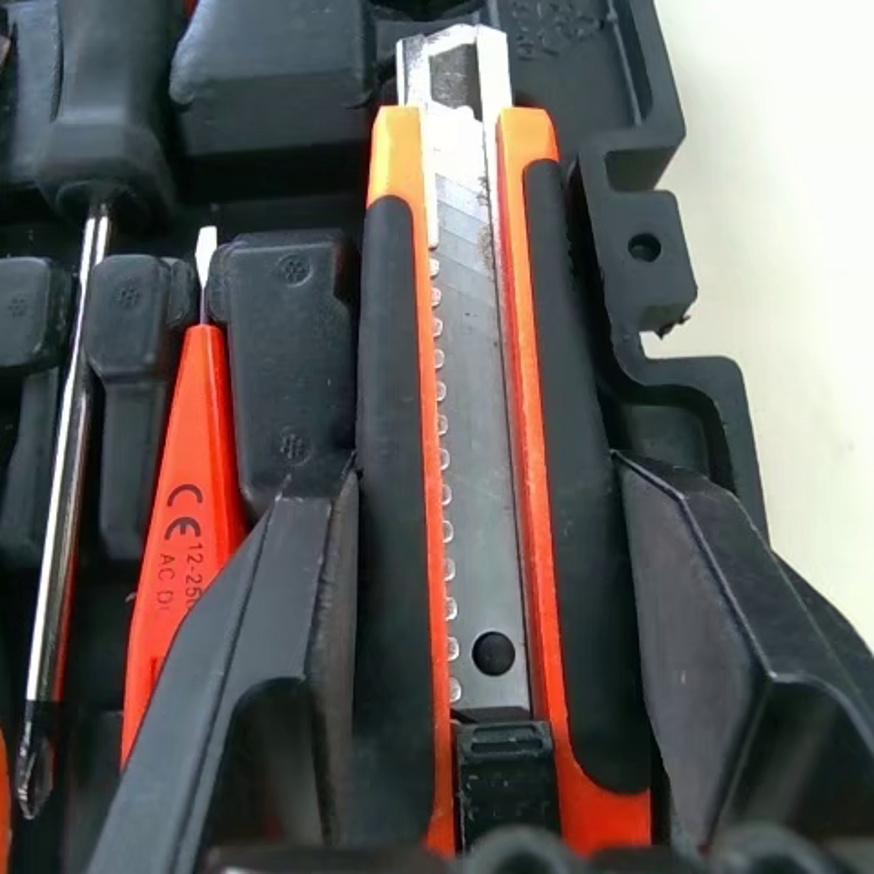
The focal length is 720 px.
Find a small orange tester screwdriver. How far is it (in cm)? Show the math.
Position in the image: (199, 519)
Endpoints: (157, 493), (240, 507)
Apparent size = √((240 - 157)² + (507 - 493)²) = 84 px
True size ≈ 1.2 cm
Depth = focal length × true size / apparent size = 720 × 1.2 / 84 = 10.3 cm
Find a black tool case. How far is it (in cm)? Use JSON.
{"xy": [794, 741], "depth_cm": 5.9}
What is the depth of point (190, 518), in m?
0.100
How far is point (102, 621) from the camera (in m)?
0.105
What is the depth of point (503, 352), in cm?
9.7
